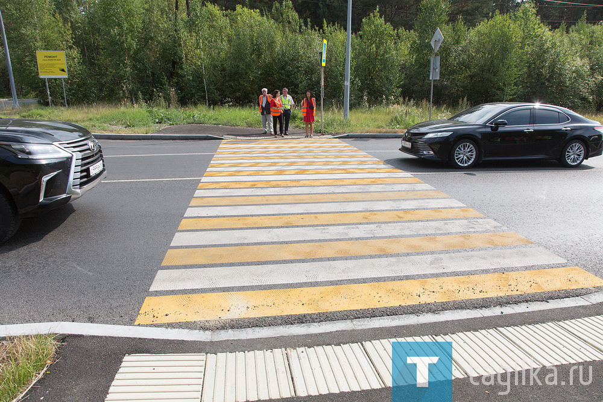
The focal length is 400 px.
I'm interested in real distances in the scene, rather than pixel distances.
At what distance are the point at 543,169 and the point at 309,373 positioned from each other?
9.70m

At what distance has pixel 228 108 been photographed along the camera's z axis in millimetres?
25641

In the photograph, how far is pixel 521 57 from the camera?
98.9 ft

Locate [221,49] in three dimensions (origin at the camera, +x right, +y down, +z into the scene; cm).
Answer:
(-584, -1109, 2919)

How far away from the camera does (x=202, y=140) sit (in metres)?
15.9

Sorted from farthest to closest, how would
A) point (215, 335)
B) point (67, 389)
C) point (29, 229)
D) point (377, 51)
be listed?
point (377, 51) → point (29, 229) → point (215, 335) → point (67, 389)

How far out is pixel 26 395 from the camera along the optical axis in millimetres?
2570

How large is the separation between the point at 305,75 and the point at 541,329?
2781 cm

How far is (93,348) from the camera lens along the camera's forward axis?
307cm

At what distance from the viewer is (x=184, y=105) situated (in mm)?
29047

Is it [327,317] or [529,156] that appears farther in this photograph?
[529,156]

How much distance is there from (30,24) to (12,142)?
33.5 meters

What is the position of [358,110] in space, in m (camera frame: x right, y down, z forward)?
(3.50, -5.54, 24.55)

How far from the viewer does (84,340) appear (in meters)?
3.17

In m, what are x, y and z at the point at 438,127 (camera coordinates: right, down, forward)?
(3.45, -1.87, 10.09)

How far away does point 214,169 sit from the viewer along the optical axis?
980 centimetres

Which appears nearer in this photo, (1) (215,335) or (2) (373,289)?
(1) (215,335)

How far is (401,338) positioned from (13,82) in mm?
29185

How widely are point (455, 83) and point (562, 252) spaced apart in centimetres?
3119

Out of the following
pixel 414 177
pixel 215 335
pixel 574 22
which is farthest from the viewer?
pixel 574 22

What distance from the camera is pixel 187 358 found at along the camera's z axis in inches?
117

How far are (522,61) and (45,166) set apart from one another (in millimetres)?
33776

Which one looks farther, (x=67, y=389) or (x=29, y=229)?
(x=29, y=229)
